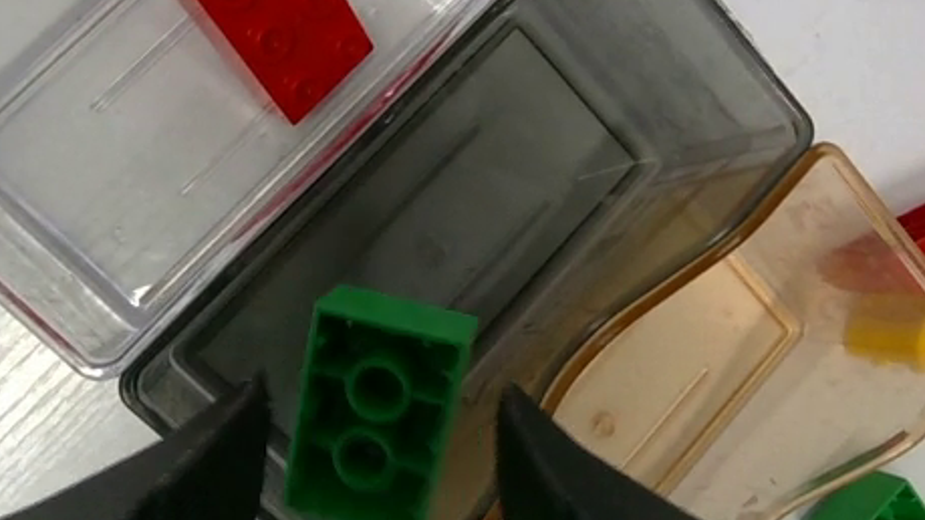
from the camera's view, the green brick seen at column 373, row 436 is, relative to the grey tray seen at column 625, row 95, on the left.
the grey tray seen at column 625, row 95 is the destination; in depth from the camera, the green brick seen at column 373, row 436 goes farther
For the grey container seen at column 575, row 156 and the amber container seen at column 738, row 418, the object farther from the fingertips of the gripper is the amber container.
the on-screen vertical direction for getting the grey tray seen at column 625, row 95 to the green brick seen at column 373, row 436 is down
